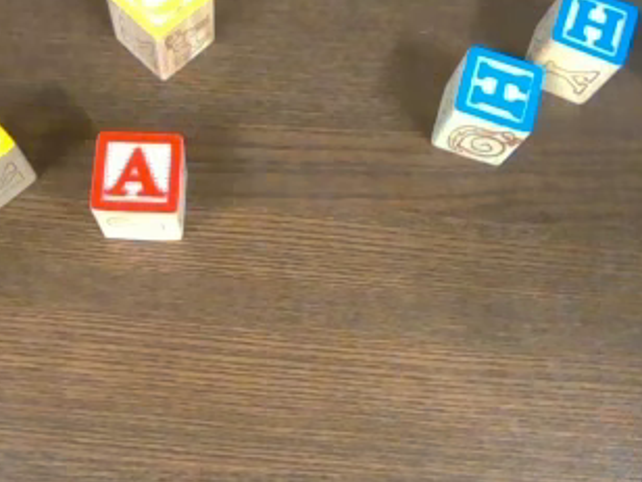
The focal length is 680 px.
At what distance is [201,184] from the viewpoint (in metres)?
0.266

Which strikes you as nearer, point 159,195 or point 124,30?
point 159,195

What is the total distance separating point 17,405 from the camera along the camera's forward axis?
0.231m

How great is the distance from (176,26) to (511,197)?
14.9 centimetres

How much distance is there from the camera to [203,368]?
9.62 inches

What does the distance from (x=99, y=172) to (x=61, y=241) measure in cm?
4.0

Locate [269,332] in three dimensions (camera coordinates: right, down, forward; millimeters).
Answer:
(-19, 34, 251)

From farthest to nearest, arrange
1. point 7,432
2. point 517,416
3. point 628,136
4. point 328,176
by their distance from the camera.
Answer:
point 628,136, point 328,176, point 517,416, point 7,432

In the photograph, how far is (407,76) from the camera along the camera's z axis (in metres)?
0.294

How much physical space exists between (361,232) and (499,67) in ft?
0.267

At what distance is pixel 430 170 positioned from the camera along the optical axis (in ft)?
0.923

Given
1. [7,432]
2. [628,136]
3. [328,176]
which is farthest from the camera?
[628,136]

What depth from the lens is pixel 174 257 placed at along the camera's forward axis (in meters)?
0.255

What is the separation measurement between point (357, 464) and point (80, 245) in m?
0.131

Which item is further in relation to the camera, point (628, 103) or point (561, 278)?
point (628, 103)

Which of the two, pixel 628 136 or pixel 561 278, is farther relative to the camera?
pixel 628 136

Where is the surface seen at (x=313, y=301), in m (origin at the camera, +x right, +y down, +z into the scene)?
(-0.003, 0.023, 0.257)

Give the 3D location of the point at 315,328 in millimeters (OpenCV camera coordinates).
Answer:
(-2, 33, 254)

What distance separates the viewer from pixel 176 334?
24.6 centimetres

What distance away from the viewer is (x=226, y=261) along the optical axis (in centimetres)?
25.8

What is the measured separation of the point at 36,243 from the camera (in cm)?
25.0

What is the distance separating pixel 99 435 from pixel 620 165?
234mm

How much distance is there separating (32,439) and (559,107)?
249mm
